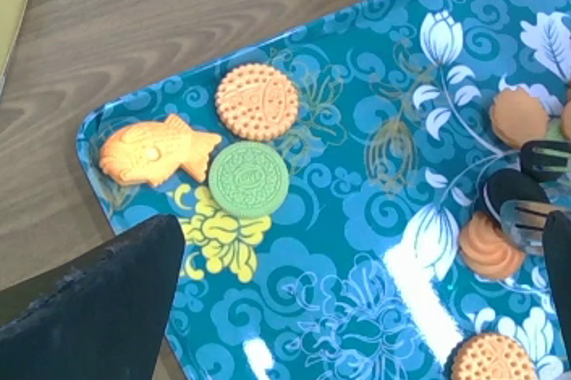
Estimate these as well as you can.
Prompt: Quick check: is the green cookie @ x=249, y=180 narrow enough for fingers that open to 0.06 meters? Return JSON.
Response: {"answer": true}

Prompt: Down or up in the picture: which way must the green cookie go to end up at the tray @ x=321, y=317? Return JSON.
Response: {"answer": "down"}

